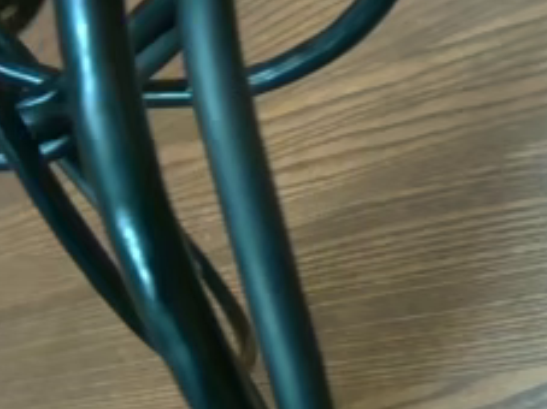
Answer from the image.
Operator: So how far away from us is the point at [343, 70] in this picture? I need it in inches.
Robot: About 16.4 inches.
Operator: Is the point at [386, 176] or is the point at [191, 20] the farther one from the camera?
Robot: The point at [386, 176].
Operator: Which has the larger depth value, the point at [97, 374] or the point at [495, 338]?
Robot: The point at [97, 374].
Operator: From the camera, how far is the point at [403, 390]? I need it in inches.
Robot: About 13.6 inches.
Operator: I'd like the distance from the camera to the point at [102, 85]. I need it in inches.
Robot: About 2.5 inches.
